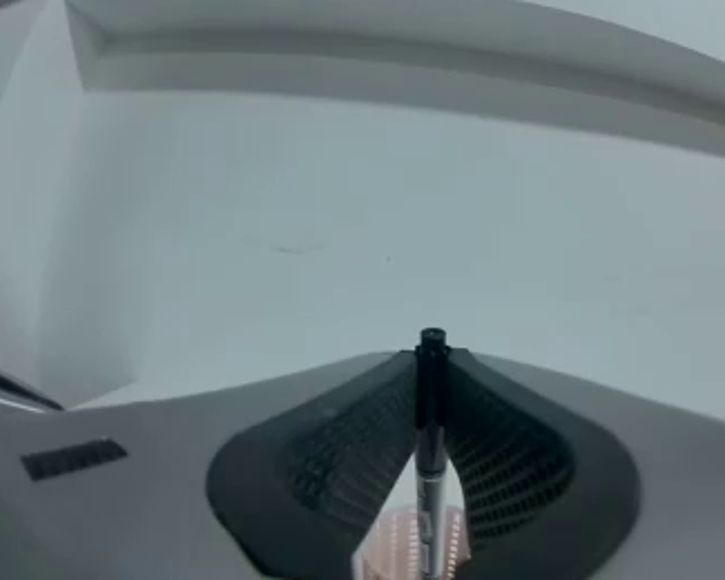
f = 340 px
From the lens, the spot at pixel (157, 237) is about 621 mm away.
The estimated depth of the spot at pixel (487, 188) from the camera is 563 mm.
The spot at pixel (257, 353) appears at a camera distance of 616 mm.
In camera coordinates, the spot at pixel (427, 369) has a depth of 115 mm.
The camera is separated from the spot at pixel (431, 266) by 582 mm.
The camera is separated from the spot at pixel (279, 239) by 600 mm.
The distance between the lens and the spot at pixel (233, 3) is 495 mm.
